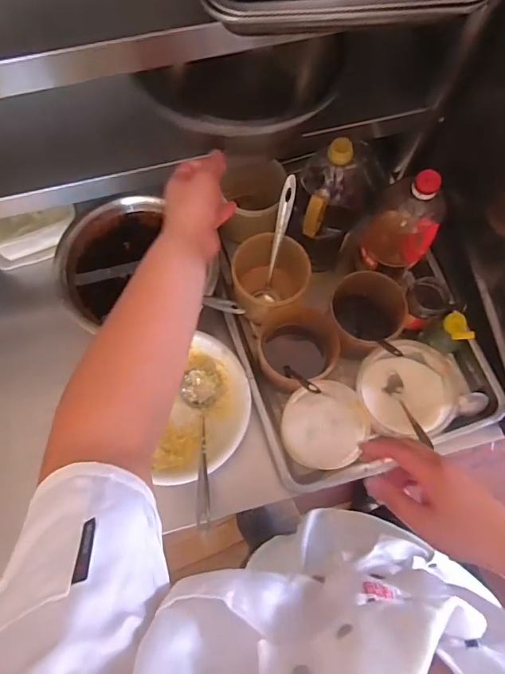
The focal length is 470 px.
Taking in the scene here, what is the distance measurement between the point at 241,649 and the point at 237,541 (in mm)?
1265

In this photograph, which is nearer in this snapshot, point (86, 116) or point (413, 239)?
point (413, 239)

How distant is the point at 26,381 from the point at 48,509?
66.3cm

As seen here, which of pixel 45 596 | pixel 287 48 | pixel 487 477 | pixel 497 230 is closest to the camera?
pixel 45 596

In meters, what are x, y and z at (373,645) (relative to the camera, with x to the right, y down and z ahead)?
(0.065, 0.166, 0.253)

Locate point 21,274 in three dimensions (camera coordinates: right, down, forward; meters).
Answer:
(-0.438, -0.119, 0.896)

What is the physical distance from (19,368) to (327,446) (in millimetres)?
613

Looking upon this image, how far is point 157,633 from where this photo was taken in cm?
27.3

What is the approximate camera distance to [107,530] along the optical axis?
314mm

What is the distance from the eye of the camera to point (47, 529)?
1.054 feet

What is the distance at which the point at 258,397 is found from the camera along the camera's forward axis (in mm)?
781

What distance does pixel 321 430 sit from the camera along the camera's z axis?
30.99 inches

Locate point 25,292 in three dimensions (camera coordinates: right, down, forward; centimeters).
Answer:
(-43.7, -8.5, 90.5)

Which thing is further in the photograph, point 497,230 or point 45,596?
point 497,230

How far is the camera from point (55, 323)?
92.8 cm

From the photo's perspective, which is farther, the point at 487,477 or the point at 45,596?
the point at 487,477

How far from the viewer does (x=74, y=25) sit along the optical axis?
876mm

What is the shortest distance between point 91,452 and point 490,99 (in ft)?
2.725

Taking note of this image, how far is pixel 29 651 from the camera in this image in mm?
248

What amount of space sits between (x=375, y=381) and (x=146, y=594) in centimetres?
60.2

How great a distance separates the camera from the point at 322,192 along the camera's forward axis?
69.9 centimetres

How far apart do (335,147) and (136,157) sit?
0.403 metres

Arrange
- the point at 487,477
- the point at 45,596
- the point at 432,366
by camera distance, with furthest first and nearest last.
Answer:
1. the point at 487,477
2. the point at 432,366
3. the point at 45,596
